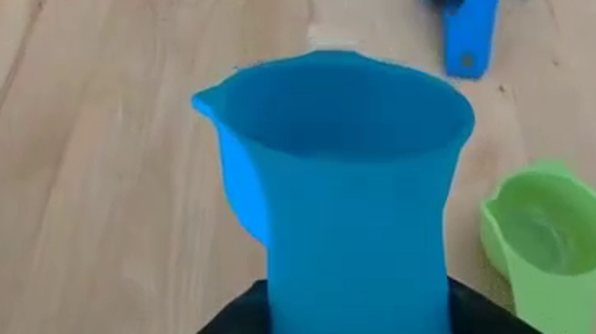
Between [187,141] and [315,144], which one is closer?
[315,144]

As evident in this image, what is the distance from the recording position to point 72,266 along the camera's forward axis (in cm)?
27.4

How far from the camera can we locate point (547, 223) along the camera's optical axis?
294 mm

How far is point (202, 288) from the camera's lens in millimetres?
272

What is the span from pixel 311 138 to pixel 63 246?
19.3cm

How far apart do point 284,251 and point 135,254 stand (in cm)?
20.6

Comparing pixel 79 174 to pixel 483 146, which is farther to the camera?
pixel 483 146

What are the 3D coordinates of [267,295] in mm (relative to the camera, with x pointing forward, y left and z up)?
(92, 5, -23)

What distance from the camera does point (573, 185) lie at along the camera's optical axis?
28.3 centimetres

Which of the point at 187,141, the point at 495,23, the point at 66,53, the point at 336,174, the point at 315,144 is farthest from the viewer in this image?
the point at 495,23

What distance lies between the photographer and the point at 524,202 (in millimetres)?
295

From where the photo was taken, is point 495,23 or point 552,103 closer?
point 552,103

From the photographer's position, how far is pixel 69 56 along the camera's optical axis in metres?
0.36

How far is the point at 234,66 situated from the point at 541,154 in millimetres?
206

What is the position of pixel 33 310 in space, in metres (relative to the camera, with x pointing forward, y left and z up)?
(0.259, 0.133, -0.072)

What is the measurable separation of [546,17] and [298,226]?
38.6 centimetres

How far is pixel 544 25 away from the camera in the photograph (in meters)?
0.41

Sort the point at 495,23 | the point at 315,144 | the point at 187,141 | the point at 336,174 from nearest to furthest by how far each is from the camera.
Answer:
the point at 336,174, the point at 315,144, the point at 187,141, the point at 495,23

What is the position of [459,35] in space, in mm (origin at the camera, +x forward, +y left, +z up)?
(368, -109, 88)

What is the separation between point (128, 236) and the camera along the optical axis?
0.937 feet

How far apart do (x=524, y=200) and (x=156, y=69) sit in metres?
0.24

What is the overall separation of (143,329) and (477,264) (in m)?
0.18

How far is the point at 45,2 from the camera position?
38.6 centimetres
